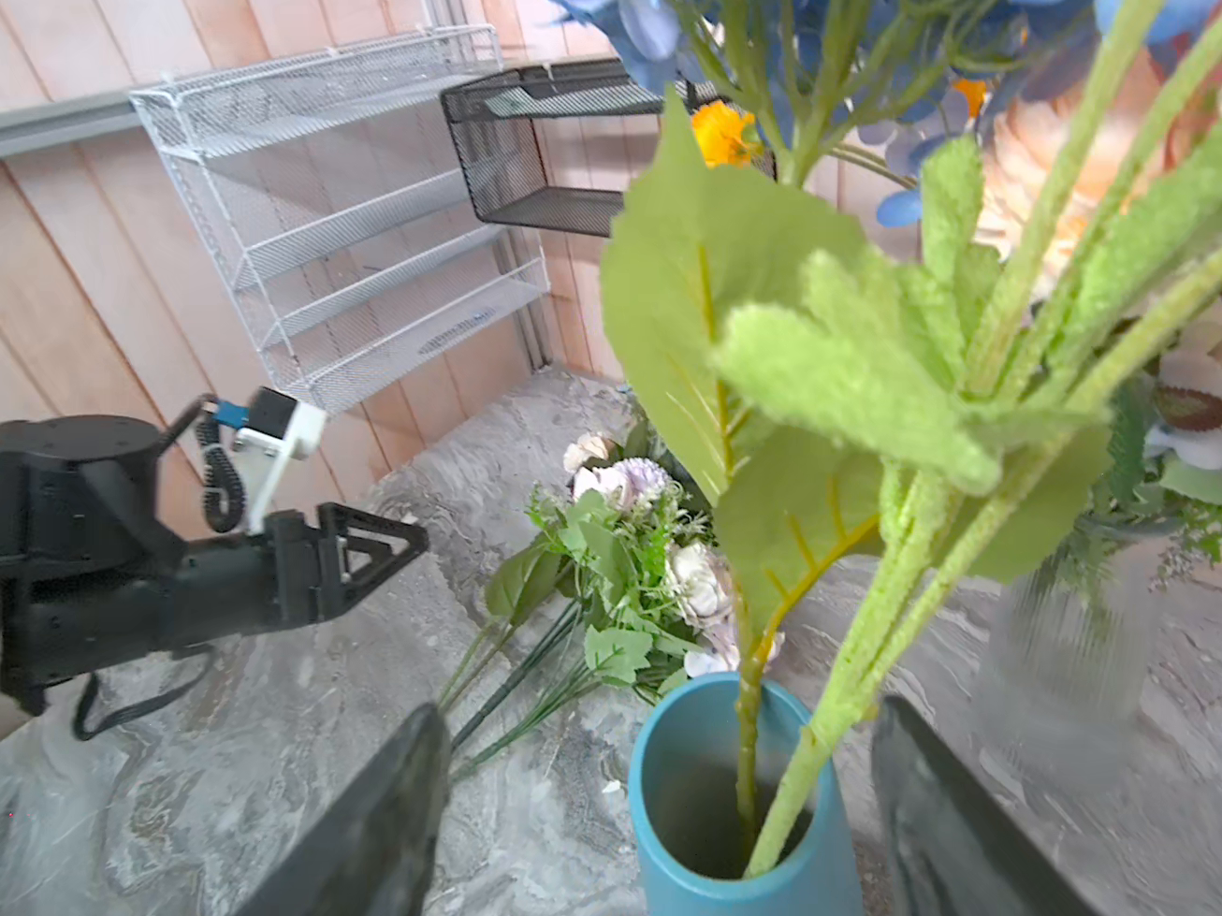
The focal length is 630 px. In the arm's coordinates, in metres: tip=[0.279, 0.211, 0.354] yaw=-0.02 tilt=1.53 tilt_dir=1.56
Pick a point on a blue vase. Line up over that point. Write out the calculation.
Blue vase: pixel (794, 908)
Going straight down, the gripper lands: below the picture
Offset right in the picture ≈ 0.021 m
Offset up in the picture ≈ 0.034 m
Picture right, in the arm's axes = (cos(yaw), sin(yaw)) = (cos(-0.02), sin(-0.02)) = (1.000, -0.020)
Picture up, in the arm's axes = (-sin(yaw), cos(yaw)) = (0.020, 1.000)
Move = offset right × picture right + offset up × picture up = 0.021 × (1.000, -0.020) + 0.034 × (0.020, 1.000) = (0.022, 0.034) m
New position = tip + move = (0.279, 0.211) + (0.022, 0.034) = (0.301, 0.245) m
Distance to move = √(0.022² + 0.034²) = 0.040 m
Lined up before moving (within 0.02 m)? 0.040 ≥ 0.02, so no
